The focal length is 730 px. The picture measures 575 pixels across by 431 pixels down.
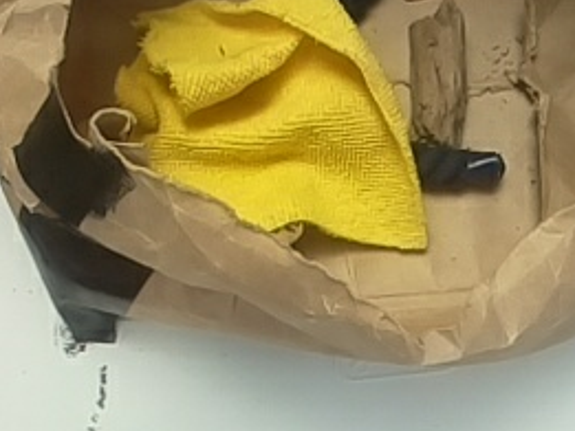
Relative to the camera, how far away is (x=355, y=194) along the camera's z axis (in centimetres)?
28.7

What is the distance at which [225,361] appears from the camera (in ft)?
0.953

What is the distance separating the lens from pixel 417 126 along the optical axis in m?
0.307

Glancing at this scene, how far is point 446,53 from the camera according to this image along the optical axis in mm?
312

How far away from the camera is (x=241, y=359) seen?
0.290 meters
